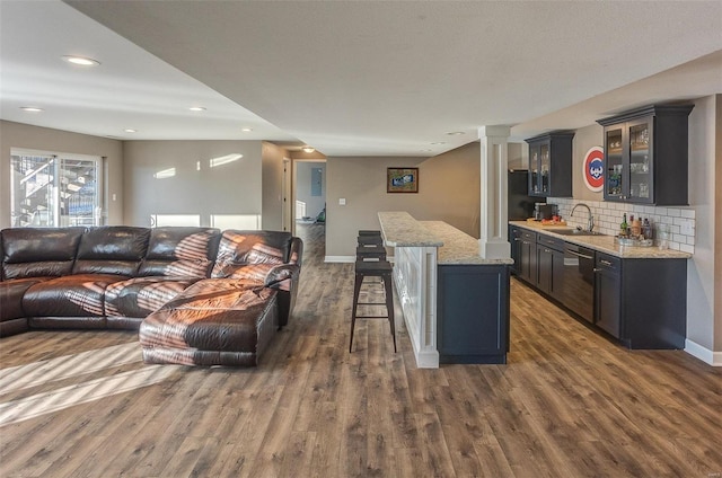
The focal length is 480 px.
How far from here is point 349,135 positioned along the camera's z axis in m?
5.18

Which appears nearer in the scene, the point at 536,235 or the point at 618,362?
the point at 618,362

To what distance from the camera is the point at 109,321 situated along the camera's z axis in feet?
15.1

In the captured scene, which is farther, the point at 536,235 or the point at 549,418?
the point at 536,235

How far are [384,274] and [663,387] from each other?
2.21 metres

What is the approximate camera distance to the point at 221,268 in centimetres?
509

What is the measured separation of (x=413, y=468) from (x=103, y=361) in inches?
110

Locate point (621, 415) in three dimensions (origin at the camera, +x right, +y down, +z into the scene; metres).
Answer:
(1.62, 1.10, 2.97)

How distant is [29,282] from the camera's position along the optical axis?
4.73 m

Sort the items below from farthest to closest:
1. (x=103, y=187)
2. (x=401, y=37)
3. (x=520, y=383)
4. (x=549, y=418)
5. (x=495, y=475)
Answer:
(x=103, y=187) > (x=520, y=383) > (x=549, y=418) > (x=495, y=475) > (x=401, y=37)

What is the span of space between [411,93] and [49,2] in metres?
1.85

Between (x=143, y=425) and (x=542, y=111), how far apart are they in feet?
10.9

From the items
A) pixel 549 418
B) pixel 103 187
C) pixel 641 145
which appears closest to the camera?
pixel 549 418

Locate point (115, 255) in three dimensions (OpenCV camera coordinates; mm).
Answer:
(-2718, 181, 5273)

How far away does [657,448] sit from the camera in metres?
2.59

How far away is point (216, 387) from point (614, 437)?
2553 millimetres

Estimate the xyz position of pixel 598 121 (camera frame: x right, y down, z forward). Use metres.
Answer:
(2.51, -1.24, 5.02)

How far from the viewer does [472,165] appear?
8734 millimetres

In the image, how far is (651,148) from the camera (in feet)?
13.4

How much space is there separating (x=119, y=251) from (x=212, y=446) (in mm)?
3421

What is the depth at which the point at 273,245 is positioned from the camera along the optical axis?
16.9ft

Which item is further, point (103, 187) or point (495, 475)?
point (103, 187)

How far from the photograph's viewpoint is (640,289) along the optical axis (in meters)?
4.11
